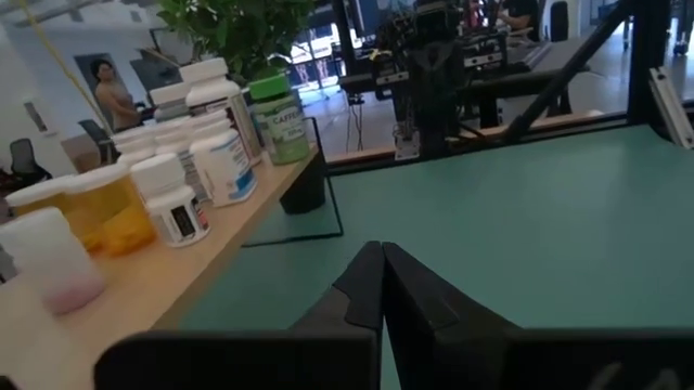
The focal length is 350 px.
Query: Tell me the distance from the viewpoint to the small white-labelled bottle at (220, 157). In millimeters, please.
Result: 307 millimeters
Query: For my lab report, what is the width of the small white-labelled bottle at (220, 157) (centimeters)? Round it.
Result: 5 centimeters
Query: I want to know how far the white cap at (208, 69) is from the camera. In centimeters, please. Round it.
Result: 39 centimeters
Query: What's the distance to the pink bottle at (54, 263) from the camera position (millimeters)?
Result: 208 millimeters
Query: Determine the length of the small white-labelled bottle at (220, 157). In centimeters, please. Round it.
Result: 7 centimeters
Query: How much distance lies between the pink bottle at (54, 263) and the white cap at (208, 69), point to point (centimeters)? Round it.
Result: 26 centimeters
